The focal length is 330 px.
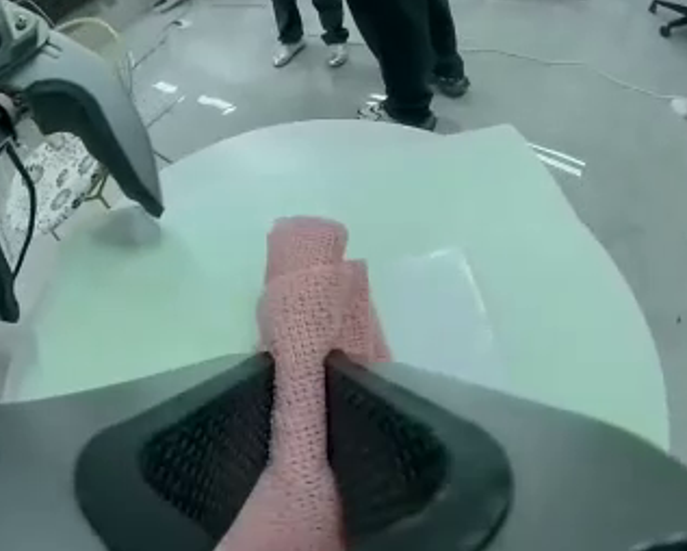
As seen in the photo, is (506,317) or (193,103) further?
(193,103)

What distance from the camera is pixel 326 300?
0.109 m

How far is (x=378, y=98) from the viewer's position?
126.7 centimetres

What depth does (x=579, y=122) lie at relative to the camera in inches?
41.10

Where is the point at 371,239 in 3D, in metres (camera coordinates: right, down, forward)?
(0.014, -0.017, 0.163)

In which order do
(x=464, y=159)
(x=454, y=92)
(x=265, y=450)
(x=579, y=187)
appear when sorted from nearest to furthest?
(x=265, y=450), (x=464, y=159), (x=579, y=187), (x=454, y=92)

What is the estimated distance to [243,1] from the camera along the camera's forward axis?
199.1cm

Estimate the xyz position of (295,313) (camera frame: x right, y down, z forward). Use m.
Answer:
(-0.015, 0.012, 0.107)

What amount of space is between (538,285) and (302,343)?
0.112 metres

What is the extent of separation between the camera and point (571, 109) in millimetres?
1075

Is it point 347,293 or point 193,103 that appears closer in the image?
point 347,293

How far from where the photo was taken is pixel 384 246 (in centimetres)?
16.1

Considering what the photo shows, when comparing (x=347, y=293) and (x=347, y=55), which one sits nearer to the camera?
(x=347, y=293)

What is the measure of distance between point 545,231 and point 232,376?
0.155 meters

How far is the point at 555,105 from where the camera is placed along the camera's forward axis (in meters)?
1.093

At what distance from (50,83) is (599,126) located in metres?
1.526

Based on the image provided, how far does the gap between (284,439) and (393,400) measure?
0.042 metres

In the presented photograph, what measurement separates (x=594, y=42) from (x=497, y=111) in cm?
88.4

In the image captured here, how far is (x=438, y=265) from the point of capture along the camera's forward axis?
0.519 feet

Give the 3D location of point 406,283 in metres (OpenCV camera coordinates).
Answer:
(0.029, 0.004, 0.157)

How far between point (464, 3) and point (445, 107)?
3.425ft

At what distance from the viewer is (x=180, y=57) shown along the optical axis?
1727 millimetres

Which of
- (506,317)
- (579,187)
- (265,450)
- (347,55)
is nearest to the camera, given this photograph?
(265,450)
